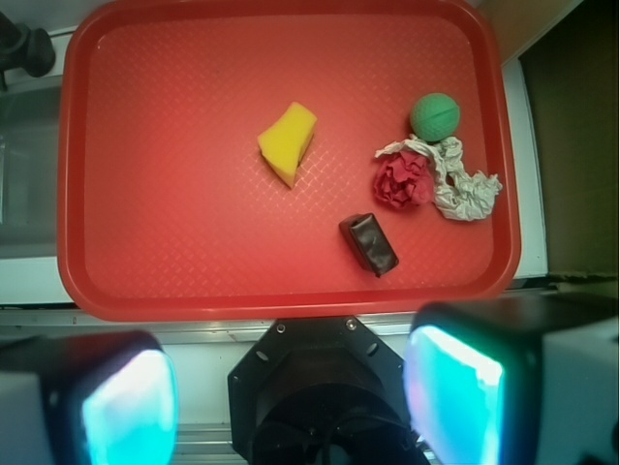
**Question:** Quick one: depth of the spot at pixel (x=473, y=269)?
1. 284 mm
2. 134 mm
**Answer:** 1.

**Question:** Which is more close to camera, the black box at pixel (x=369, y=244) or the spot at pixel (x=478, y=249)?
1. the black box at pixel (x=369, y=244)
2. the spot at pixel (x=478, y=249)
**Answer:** 1.

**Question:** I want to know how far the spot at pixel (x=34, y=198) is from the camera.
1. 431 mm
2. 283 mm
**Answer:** 2.

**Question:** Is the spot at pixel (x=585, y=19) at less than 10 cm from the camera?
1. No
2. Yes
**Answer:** 1.

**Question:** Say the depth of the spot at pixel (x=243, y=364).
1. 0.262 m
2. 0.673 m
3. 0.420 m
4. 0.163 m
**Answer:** 1.

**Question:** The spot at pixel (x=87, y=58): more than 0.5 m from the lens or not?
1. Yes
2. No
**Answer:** 2.

